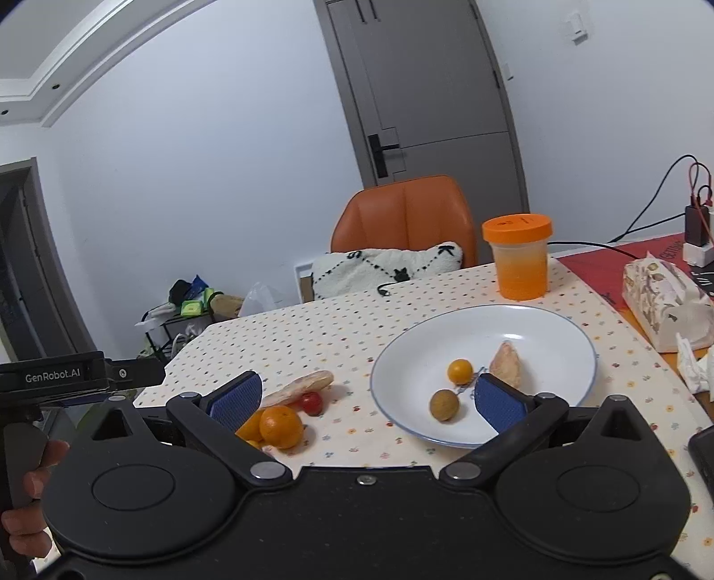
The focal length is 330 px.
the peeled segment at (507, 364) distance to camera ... 262 mm
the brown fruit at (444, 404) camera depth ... 254 mm
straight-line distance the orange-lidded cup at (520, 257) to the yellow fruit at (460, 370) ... 202 mm
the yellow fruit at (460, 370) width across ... 26 mm
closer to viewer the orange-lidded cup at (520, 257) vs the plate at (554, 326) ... The plate
